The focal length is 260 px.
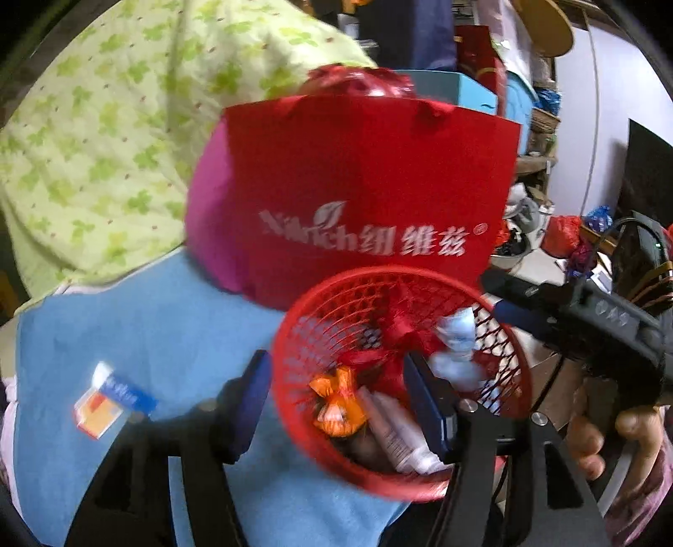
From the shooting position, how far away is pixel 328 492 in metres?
0.21

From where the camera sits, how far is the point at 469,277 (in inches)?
11.67

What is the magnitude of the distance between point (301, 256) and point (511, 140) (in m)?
0.28

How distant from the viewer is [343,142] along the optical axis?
19.8 cm

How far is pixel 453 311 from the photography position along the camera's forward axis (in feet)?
0.92

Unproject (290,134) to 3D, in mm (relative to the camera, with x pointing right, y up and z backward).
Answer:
(-40, 146, -208)

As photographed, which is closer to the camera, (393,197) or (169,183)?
(393,197)

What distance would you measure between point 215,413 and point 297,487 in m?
0.22

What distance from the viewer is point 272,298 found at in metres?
0.41

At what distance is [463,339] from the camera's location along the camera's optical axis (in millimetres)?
201

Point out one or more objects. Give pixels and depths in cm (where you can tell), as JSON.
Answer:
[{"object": "pink cushion", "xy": [210, 202], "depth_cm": 41.1}, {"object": "orange wrapper", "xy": [337, 406], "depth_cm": 23.2}, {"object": "red mesh basket", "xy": [295, 324]}, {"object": "green quilt", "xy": [105, 126]}, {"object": "small orange-and-blue packet", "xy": [105, 404]}, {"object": "red paper bag", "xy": [358, 189], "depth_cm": 22.9}]

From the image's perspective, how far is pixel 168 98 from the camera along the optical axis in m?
0.58

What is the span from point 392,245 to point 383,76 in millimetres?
348

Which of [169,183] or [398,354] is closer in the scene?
[398,354]

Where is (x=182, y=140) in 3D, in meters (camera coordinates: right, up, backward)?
(-0.501, 0.492, -0.638)

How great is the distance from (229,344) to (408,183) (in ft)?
1.12

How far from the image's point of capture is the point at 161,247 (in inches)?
27.24

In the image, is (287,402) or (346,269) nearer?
(287,402)
